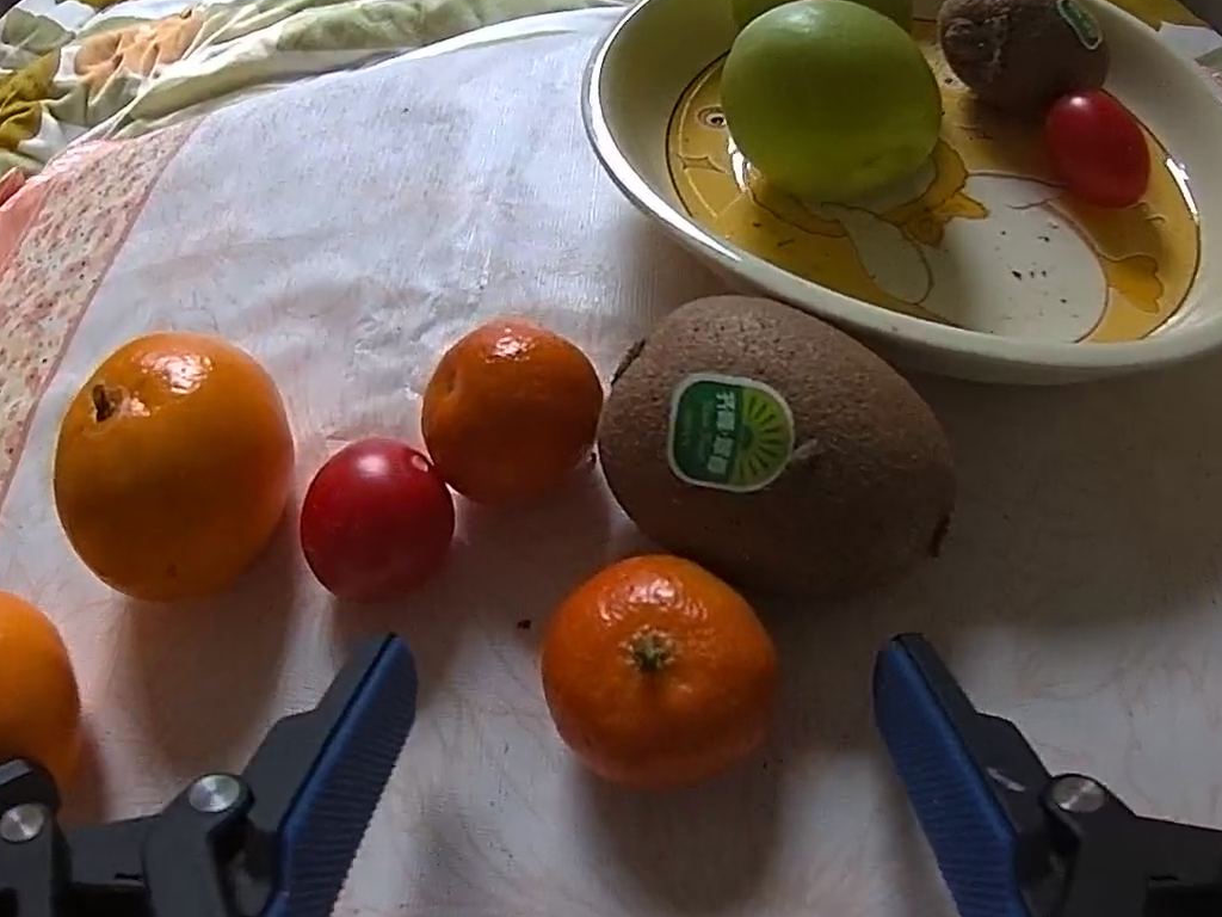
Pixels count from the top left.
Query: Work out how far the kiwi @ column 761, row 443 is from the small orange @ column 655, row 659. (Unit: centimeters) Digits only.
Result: 3.7
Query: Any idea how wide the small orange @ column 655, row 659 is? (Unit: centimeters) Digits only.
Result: 3.6
